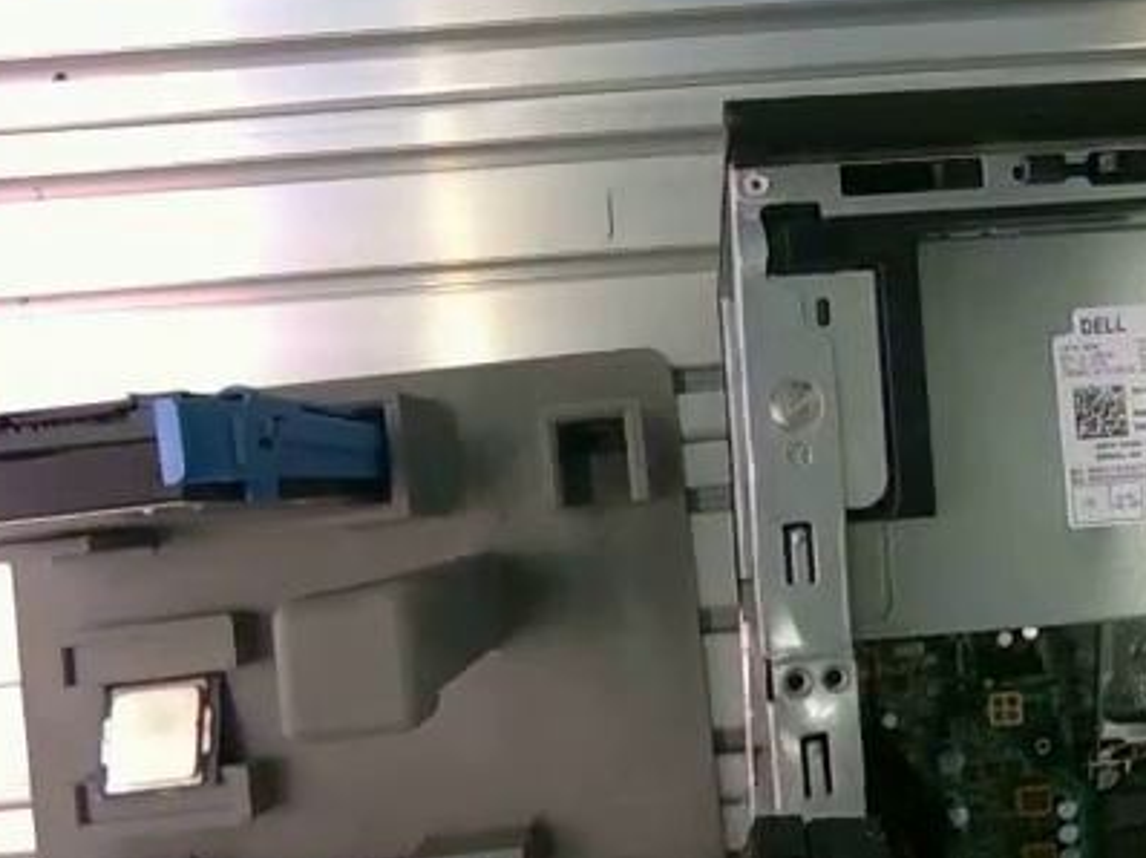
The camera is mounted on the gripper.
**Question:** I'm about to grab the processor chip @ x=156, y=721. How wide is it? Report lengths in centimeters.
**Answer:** 3.5 cm

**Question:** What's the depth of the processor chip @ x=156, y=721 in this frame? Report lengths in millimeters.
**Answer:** 355 mm

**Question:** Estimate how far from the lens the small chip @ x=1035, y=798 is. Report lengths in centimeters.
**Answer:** 35.3 cm

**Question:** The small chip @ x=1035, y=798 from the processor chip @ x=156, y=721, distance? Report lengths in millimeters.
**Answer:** 275 mm

